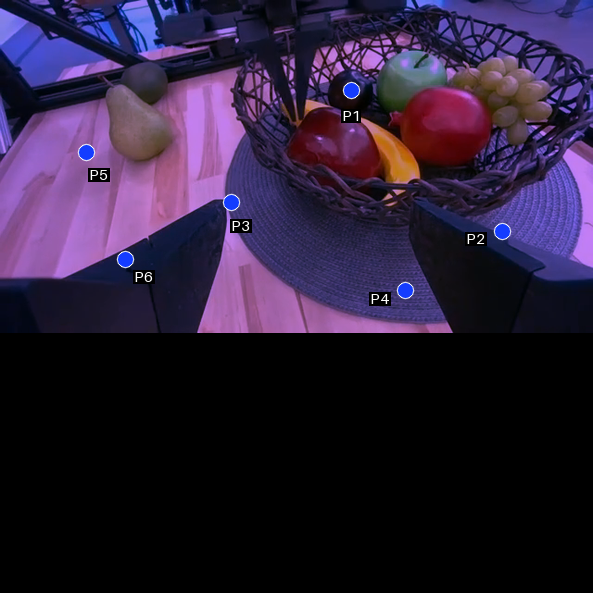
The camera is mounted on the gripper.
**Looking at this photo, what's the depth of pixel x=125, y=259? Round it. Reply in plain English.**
The estimated depth of pixel x=125, y=259 from the camera is 6 cm.

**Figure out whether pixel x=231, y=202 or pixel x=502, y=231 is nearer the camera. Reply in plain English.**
Pixel x=502, y=231 and pixel x=231, y=202 differ in depth, and the closer of them is pixel x=502, y=231.

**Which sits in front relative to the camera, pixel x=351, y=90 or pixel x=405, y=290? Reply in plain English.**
For pixel x=351, y=90 versus pixel x=405, y=290, closer to the camera is pixel x=405, y=290.

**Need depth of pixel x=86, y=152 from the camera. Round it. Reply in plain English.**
The image puts pixel x=86, y=152 at a depth of 43 cm.

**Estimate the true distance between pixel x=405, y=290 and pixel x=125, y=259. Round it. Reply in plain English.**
The real-world distance between pixel x=405, y=290 and pixel x=125, y=259 is approximately 23 cm.

